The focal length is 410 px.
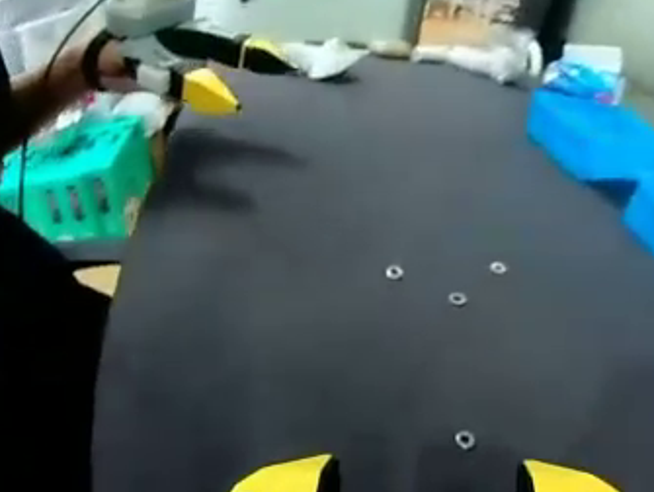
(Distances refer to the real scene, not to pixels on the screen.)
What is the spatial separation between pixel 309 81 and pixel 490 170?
279mm

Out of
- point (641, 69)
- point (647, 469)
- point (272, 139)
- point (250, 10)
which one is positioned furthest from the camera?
point (250, 10)

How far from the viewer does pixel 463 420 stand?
0.567 ft

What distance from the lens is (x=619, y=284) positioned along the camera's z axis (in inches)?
9.54

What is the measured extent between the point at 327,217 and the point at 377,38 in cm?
162.8

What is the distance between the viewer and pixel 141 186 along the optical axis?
1.543m

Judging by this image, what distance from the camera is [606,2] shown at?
577mm

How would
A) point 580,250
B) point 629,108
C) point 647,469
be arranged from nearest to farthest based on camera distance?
point 647,469
point 580,250
point 629,108

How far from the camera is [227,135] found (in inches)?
15.08

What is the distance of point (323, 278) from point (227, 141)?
19.8cm

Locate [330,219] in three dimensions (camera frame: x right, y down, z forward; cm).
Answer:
(0.3, -1.8, 28.6)

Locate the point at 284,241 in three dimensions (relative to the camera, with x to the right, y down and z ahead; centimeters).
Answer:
(-2.8, -0.3, 26.8)

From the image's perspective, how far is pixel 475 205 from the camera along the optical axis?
30.6cm

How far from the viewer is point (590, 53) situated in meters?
0.558

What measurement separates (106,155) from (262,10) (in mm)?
865

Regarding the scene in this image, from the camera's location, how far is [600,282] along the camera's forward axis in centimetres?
24.3

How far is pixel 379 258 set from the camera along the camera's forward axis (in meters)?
0.257

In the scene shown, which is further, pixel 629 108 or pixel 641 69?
pixel 629 108

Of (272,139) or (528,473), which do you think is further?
(272,139)

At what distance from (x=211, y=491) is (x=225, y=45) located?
33.2 cm

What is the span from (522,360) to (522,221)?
0.136 metres

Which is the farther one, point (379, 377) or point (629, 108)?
point (629, 108)

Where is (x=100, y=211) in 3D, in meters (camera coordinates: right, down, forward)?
(-0.813, -0.126, 1.304)
